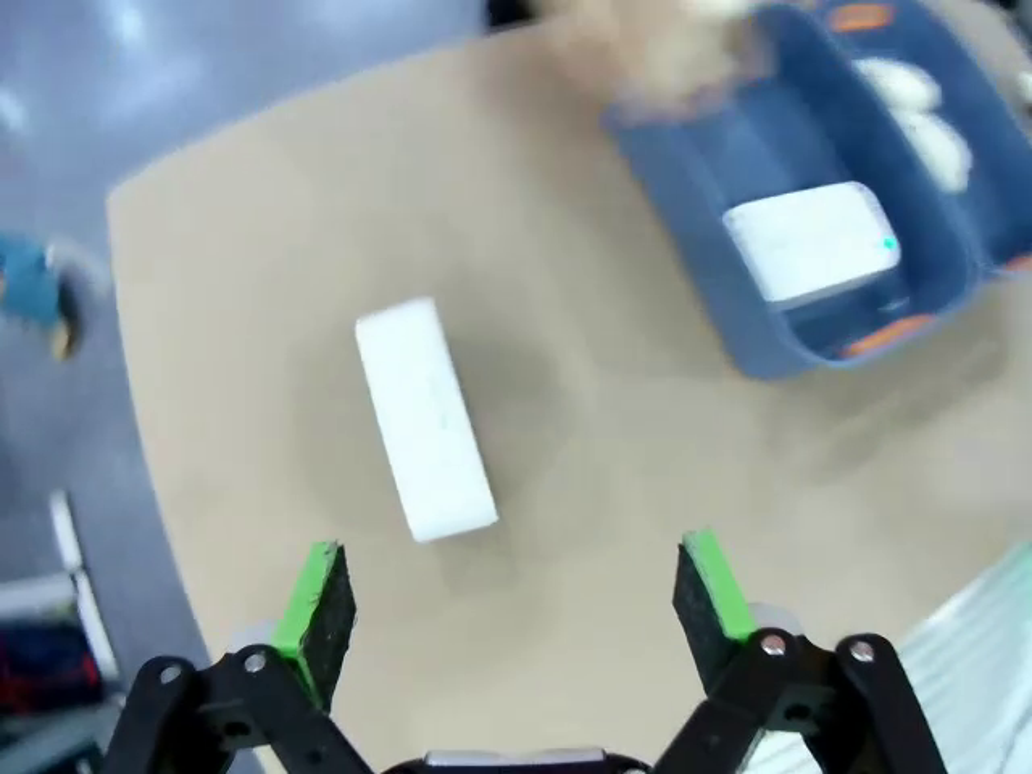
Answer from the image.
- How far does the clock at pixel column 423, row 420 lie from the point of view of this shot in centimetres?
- Maybe 31.1 centimetres.
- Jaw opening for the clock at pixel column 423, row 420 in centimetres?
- Maybe 4.7 centimetres.
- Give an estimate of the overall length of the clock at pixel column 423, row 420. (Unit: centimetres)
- About 13.0 centimetres.
